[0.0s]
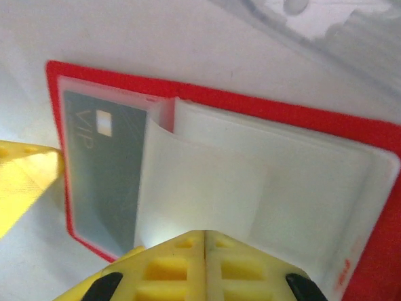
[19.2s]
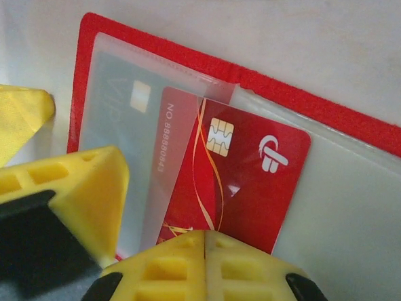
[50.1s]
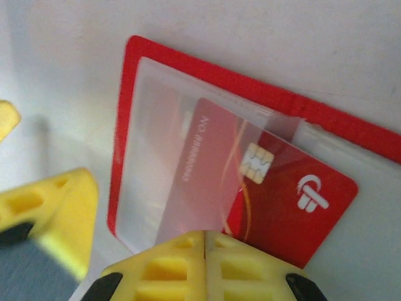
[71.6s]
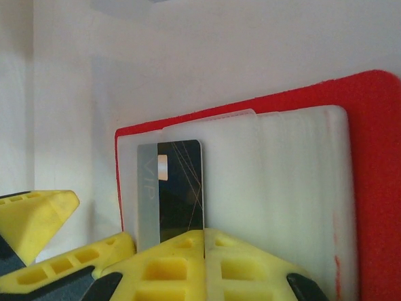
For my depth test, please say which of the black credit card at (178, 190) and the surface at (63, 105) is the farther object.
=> The surface at (63, 105)
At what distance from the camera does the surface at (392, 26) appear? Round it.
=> 6 centimetres
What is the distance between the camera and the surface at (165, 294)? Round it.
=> 6 centimetres
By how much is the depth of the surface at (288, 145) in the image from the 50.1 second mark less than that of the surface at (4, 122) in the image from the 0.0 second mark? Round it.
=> 9 centimetres
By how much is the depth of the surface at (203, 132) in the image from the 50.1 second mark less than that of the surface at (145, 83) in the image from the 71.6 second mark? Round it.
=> 6 centimetres
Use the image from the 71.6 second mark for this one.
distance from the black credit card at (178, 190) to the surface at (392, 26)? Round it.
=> 9 centimetres
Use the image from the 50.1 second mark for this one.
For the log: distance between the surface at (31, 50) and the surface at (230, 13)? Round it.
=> 16 centimetres
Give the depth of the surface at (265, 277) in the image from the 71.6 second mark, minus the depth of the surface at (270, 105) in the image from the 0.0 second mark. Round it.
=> -2 centimetres
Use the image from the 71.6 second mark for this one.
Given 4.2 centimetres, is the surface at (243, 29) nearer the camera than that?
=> No
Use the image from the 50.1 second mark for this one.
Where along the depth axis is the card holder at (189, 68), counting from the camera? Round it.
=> 10 centimetres
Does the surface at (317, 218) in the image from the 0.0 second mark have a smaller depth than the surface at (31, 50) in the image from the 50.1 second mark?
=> Yes
